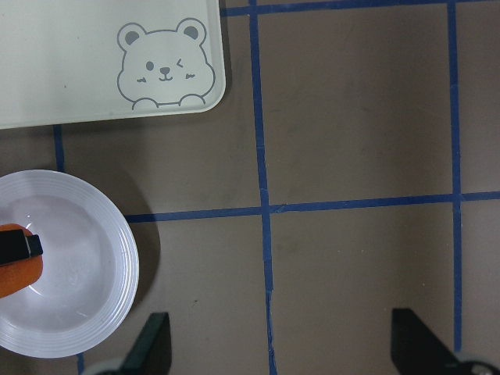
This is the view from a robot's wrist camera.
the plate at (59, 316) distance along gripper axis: 0.271 m
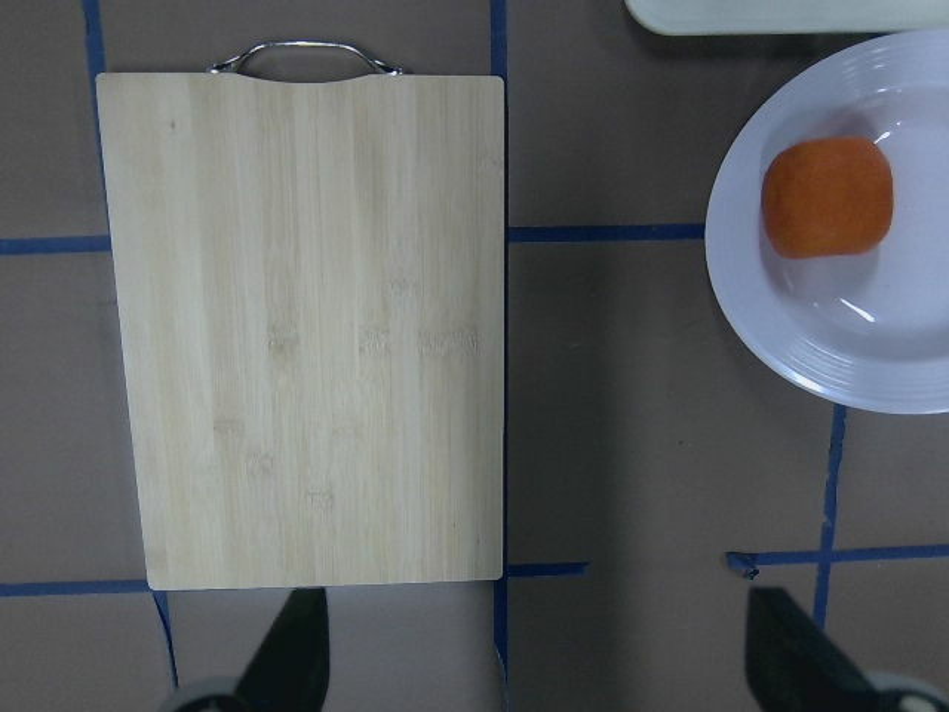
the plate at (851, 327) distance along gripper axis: 0.318 m
